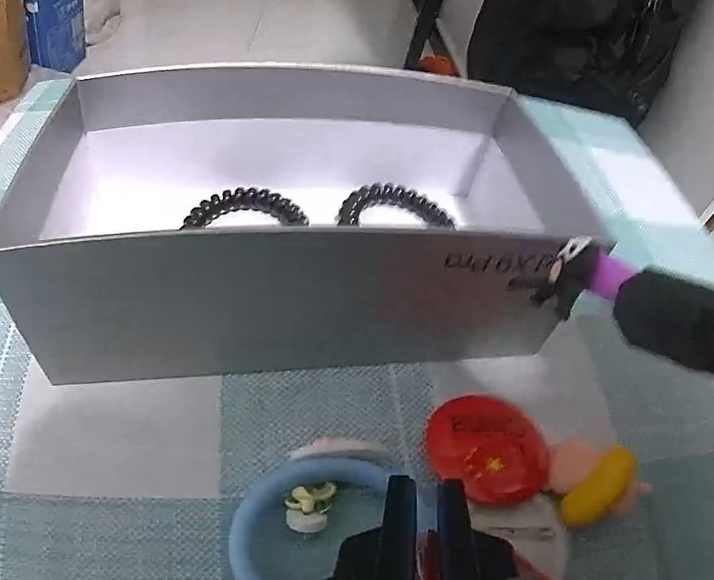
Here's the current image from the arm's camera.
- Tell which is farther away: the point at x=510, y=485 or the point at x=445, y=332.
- The point at x=445, y=332.
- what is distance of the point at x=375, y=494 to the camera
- About 0.139 m.
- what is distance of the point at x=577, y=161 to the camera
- About 0.292 m.
